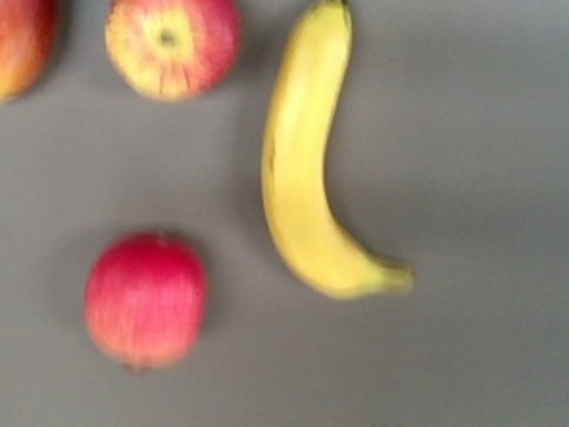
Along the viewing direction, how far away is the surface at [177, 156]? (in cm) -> 47.4 cm
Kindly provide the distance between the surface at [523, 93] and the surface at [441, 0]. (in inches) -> 3.1 in
